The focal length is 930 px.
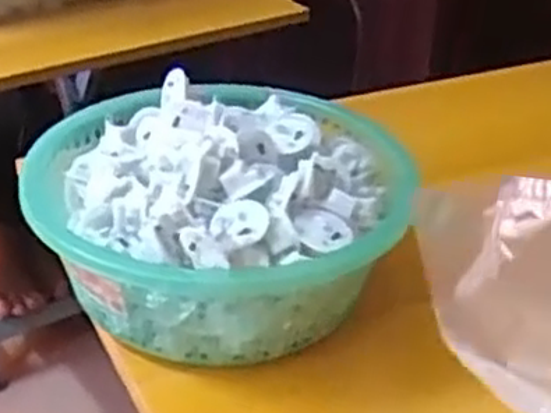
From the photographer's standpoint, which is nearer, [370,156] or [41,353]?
[370,156]

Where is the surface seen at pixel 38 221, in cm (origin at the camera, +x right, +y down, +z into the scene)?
(-13.6, 0.8, 52.6)

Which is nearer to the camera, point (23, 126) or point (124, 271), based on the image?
point (124, 271)

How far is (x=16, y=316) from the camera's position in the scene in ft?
4.12

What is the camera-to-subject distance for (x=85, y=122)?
2.111ft

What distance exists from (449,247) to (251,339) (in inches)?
9.00

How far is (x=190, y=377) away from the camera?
1.776 feet

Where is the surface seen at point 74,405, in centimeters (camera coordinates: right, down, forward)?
(-28.7, 28.4, 131.8)

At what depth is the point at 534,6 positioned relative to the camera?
148.4 centimetres

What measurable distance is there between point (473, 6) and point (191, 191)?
100.3cm

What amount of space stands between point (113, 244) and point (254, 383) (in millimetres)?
115

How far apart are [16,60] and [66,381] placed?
503mm

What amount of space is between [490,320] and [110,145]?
347 mm

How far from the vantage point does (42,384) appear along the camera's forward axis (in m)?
1.30

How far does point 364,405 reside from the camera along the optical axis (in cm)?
54.5

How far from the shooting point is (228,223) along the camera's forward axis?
0.52m

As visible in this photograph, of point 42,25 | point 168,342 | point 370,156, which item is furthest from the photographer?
point 42,25

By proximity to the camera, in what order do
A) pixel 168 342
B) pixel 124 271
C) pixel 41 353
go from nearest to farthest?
pixel 124 271, pixel 168 342, pixel 41 353

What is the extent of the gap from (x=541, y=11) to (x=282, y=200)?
1113mm

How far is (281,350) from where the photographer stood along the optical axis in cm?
55.3

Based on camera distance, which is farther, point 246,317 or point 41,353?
point 41,353

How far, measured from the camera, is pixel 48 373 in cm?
130.1

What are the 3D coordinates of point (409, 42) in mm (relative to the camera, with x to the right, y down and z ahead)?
(199, -245, 1412)
